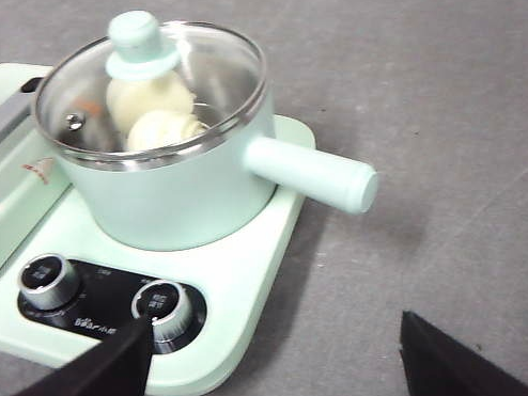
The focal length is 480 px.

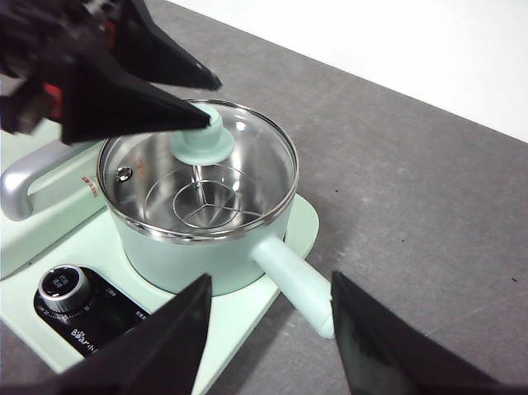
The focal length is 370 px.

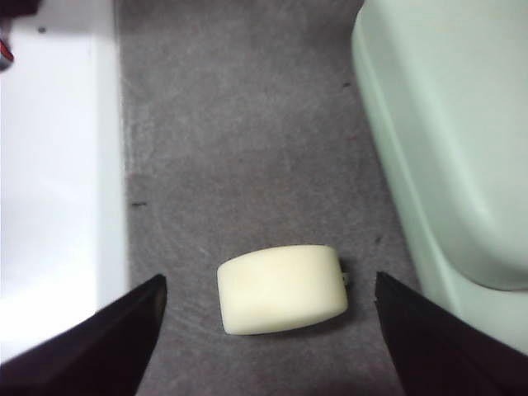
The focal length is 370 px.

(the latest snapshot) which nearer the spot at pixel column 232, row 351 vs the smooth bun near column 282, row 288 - the smooth bun near column 282, row 288
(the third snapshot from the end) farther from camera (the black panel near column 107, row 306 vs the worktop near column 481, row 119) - the worktop
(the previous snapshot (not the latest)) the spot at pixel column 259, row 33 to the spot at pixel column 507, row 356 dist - 26.9 inches
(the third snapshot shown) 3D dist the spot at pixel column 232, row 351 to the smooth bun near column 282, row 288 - 2.1 inches
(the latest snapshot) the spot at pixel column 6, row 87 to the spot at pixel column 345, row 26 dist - 9.4 inches
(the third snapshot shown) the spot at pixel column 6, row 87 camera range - 9.9 inches
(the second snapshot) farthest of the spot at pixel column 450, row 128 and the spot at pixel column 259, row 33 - the spot at pixel column 259, row 33
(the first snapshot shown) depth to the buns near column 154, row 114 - 13.8 inches
